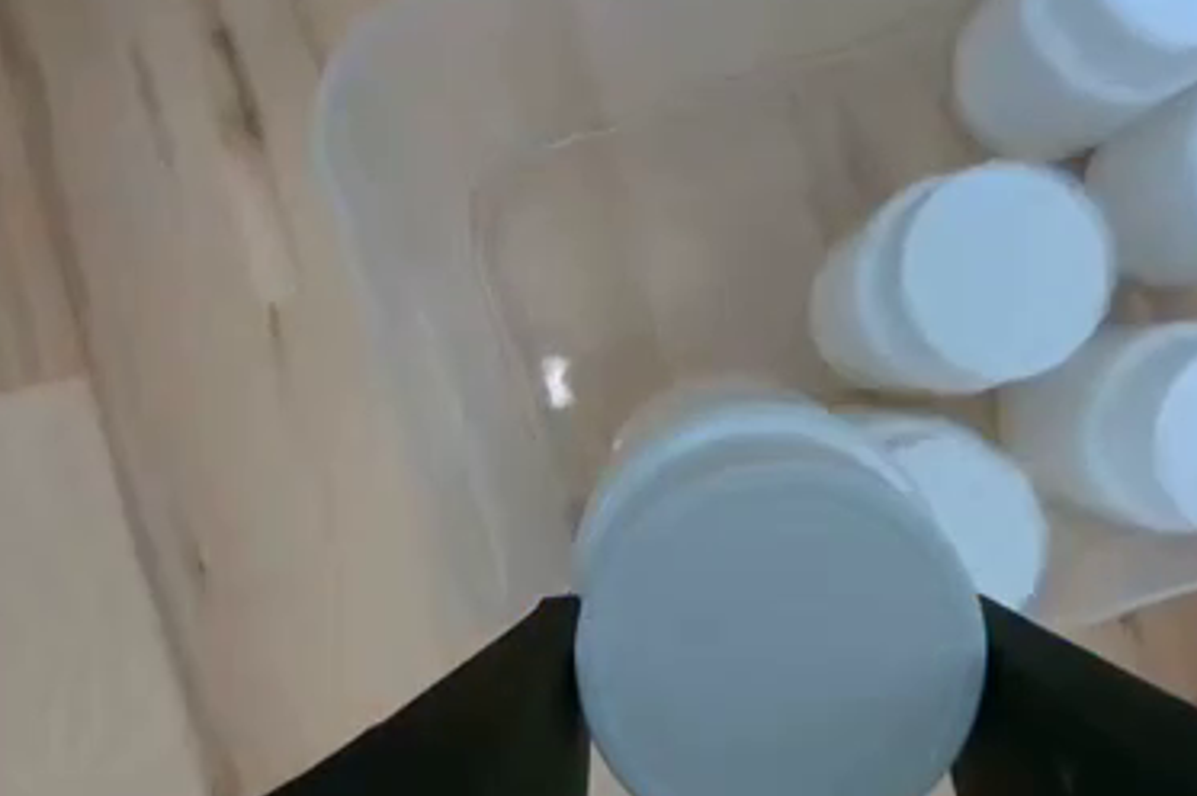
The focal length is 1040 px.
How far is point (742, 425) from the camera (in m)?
0.100
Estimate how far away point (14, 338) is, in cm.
24.1
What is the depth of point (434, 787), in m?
0.066
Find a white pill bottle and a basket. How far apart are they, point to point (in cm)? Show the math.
White pill bottle: pixel (778, 646), depth ≈ 8.8 cm
Basket: pixel (393, 229), depth ≈ 24.1 cm
Offset in the image plane ≈ 10.2 cm
Depth offset = 24.1 − 8.8 = 15.3 cm
Total distance = √(offset in the image plane² + depth offset²) = √(10.2² + 15.3²) = 18.4 cm
